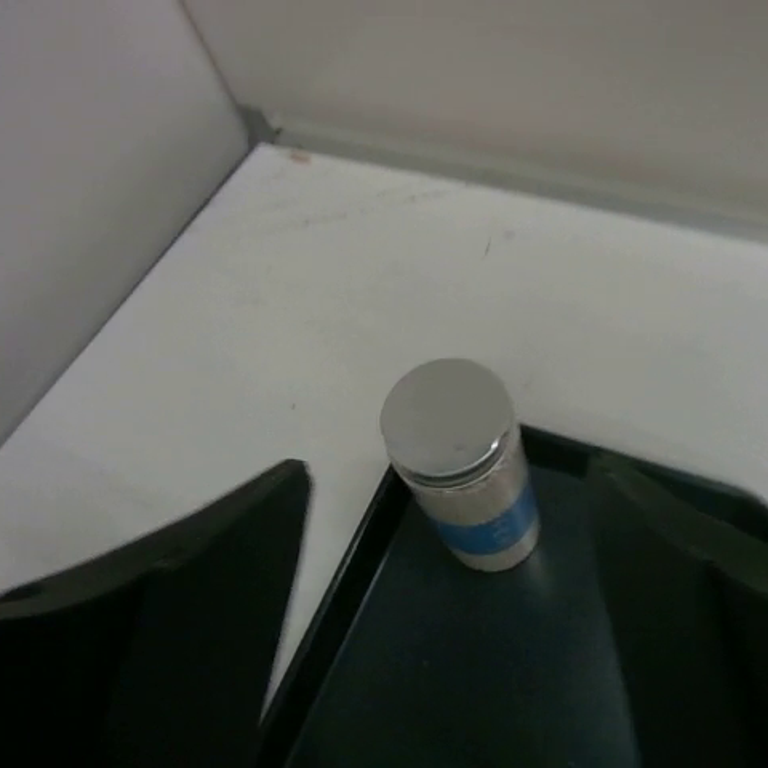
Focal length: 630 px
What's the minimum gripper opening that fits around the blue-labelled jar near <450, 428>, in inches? Maybe 2.1 in.
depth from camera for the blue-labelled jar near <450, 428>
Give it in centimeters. Estimated at 26.6 cm.
